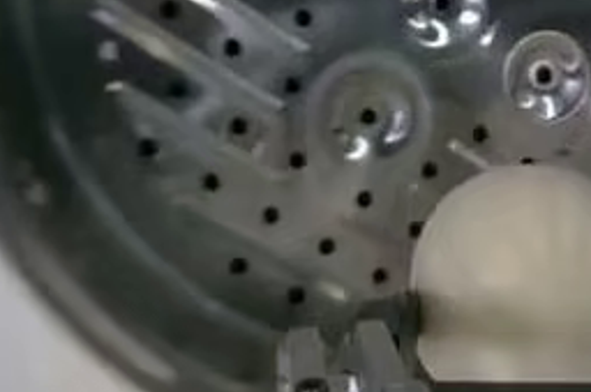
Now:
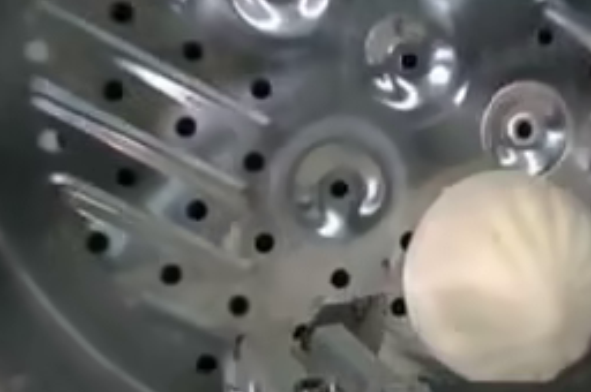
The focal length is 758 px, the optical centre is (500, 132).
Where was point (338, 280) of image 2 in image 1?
[362, 200]
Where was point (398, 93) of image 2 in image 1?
[429, 32]
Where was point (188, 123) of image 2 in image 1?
[234, 44]
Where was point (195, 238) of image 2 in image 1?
[234, 151]
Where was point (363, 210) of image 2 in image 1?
[389, 138]
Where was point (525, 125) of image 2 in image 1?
[545, 72]
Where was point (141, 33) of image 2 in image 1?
out of view
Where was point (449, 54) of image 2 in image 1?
out of view
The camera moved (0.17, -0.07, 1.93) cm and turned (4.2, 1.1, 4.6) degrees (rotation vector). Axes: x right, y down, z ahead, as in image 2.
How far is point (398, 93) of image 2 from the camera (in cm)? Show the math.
In image 1: (429, 32)
Lens distortion: small
Without the rotation = (429, 32) rotated by (-4.2, -1.1, -4.6) degrees = (409, 94)
Parallax in x = 409 - 398 = 11 px
Pixels from centre = 409 - 500 = -91 px
Depth = (focal length × move right - pixels from centre × move ahead) / parallax = (758 × 0.17 - (-91) × 1.93) / 11 = (128.86 - (-175.63)) / 11 = 304.49 / 11 = 27.7 cm
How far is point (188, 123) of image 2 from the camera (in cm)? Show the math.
In image 1: (234, 44)
Lens distortion: small
Without the rotation = (234, 44) rotated by (-4.2, -1.1, -4.6) degrees = (215, 122)
Parallax in x = 215 - 188 = 27 px
Pixels from centre = 215 - 500 = -285 px
Depth = (focal length × move right - pixels from centre × move ahead) / parallax = (758 × 0.17 - (-285) × 1.93) / 27 = (128.86 - (-550.05)) / 27 = 678.91 / 27 = 25.1 cm
